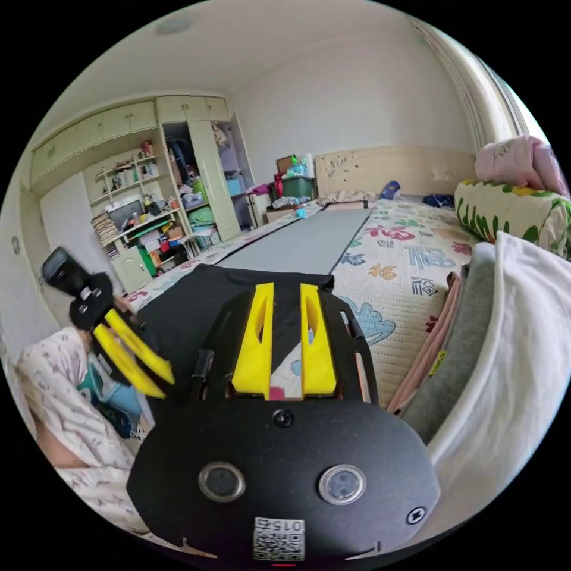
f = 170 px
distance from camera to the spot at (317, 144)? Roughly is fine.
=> 5 feet.
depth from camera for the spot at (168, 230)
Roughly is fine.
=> Its depth is about 7 feet.
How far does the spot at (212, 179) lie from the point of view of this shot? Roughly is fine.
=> About 7 feet.
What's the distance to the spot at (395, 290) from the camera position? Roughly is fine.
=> That's 1 foot.
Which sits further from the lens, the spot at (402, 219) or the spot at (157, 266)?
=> I think the spot at (157, 266).
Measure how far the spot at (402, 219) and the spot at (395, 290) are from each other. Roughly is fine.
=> About 2 feet, straight-line.
